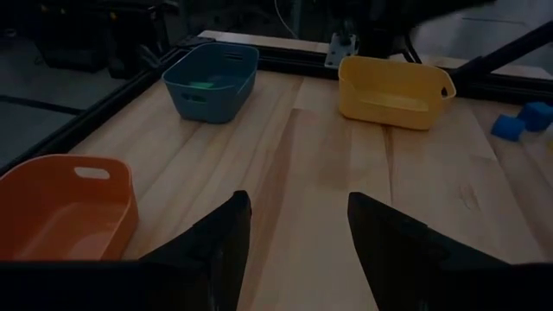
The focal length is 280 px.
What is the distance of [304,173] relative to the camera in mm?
322

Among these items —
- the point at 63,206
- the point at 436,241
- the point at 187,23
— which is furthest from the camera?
the point at 187,23

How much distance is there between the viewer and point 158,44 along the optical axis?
1967mm

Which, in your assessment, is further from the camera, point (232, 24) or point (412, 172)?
point (232, 24)

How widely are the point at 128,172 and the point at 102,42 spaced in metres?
2.370

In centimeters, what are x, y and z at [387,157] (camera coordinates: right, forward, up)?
(13.5, 34.6, 0.1)

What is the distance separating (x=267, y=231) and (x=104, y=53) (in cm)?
247.2

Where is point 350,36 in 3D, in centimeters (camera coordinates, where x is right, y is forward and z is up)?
(15.3, 59.6, 26.0)

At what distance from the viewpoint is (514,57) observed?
41.7 cm

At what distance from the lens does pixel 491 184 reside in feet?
1.039

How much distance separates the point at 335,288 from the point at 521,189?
25.4cm

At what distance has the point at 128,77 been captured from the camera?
6.979ft

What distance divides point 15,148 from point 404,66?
78.18 inches

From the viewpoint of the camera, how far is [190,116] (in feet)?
1.256

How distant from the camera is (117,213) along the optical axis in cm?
26.5

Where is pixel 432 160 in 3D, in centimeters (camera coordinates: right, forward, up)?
(19.1, 34.6, -0.2)

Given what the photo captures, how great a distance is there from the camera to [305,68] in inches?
19.89

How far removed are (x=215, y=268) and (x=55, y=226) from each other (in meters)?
0.271

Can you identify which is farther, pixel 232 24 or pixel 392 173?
pixel 232 24

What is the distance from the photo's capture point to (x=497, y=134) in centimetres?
38.8

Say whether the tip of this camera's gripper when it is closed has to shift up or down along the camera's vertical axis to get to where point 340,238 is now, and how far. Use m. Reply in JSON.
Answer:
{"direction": "down", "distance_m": 0.055}

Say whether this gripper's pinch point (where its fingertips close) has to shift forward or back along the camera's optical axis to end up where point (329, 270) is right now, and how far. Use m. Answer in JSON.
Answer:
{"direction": "forward", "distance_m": 0.125}

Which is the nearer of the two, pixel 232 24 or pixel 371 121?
pixel 371 121

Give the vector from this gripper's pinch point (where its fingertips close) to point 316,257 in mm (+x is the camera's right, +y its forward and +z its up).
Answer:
(23, 134, -67)

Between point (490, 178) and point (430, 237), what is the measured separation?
331 millimetres

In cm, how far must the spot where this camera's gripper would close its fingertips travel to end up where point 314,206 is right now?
18.1

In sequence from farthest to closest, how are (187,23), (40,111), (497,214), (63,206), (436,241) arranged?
(187,23), (40,111), (497,214), (63,206), (436,241)
